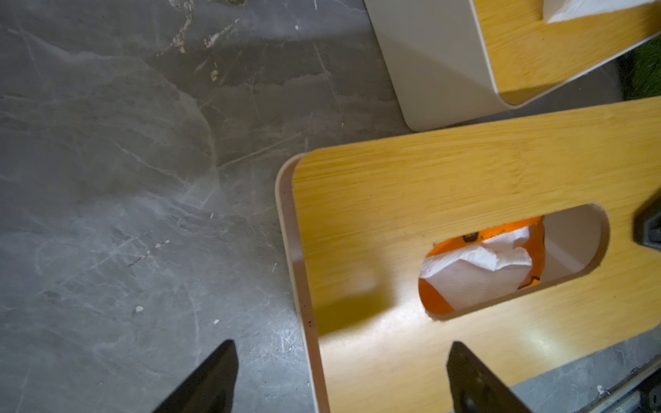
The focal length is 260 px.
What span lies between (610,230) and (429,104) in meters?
0.122

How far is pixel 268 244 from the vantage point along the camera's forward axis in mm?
202

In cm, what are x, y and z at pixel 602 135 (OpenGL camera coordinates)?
(13.4, 3.3, -12.6)

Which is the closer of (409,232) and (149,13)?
(409,232)

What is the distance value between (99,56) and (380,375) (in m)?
0.234

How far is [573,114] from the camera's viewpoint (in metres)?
0.121

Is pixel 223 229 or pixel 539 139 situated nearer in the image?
pixel 539 139

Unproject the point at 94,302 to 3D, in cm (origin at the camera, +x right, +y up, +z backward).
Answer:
(-15.3, -5.9, -17.7)

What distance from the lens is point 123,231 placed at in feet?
0.585

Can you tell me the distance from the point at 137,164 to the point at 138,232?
0.138ft

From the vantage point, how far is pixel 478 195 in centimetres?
11.5

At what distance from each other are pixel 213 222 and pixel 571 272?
22.8cm

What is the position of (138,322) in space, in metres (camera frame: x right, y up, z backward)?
(-0.130, -0.074, -0.184)

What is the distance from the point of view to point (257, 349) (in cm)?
20.6

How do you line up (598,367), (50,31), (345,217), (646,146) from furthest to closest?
1. (598,367)
2. (50,31)
3. (646,146)
4. (345,217)

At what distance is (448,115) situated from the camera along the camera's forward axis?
0.563 feet

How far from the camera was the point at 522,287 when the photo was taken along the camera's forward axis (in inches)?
5.54

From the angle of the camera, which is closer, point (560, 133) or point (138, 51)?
point (560, 133)

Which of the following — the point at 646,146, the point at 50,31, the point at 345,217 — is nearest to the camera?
the point at 345,217

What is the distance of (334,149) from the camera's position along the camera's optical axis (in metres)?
0.101

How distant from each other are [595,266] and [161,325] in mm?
269

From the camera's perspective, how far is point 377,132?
218 millimetres

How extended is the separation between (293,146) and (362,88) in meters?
0.071
